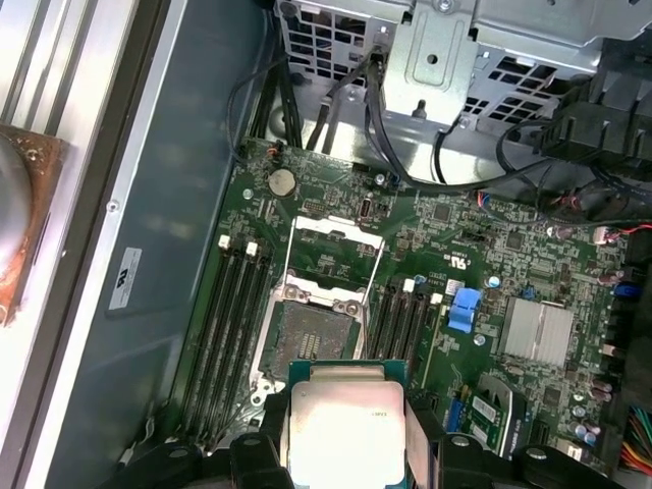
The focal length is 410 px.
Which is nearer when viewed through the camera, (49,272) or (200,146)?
(200,146)

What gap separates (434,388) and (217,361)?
16.0 cm

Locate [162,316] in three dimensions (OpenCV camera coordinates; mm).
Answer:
(-100, 42, 250)

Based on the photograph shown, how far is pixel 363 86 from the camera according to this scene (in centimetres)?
31.9

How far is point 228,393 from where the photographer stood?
292 mm

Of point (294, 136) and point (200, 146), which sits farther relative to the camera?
point (294, 136)

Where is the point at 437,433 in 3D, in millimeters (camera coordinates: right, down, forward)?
(33, 54, 117)

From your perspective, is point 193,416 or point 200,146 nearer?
point 200,146

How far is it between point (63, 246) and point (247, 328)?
160 millimetres

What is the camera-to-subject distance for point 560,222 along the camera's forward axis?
30.0 cm

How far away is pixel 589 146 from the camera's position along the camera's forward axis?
23.3 cm

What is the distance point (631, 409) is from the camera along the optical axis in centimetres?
27.1

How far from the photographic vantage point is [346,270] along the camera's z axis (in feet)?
0.993

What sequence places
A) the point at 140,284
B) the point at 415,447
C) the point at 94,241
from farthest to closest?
the point at 140,284 > the point at 94,241 > the point at 415,447

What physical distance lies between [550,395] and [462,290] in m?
0.101

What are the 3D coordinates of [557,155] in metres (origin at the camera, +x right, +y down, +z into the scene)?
(0.149, -0.059, 0.255)

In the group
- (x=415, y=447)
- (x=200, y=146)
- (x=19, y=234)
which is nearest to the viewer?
(x=415, y=447)

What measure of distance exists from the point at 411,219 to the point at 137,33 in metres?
0.212

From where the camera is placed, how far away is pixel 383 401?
150mm

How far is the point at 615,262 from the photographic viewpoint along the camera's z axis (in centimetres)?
30.2

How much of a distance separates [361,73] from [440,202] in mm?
112

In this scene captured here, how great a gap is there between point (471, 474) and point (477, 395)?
0.622 ft

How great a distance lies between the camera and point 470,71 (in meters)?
0.231
